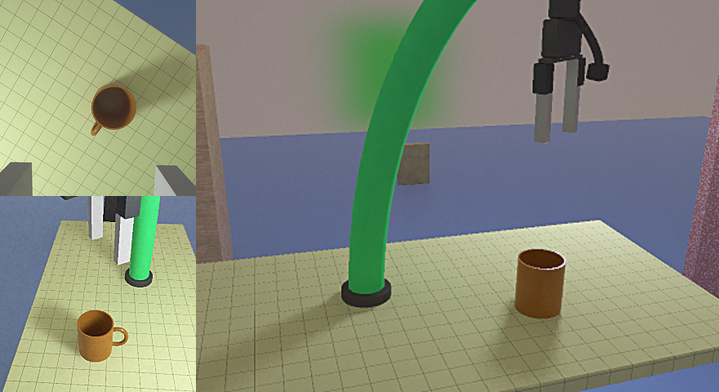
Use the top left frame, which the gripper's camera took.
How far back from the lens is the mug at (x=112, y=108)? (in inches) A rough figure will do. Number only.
16
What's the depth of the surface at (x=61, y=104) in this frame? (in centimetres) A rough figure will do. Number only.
41
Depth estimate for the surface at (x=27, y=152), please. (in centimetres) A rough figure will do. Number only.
42
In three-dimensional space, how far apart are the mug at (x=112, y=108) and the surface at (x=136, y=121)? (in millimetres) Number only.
67
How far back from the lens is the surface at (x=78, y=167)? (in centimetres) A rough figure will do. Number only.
43
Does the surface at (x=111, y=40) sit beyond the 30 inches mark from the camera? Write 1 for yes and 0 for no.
0
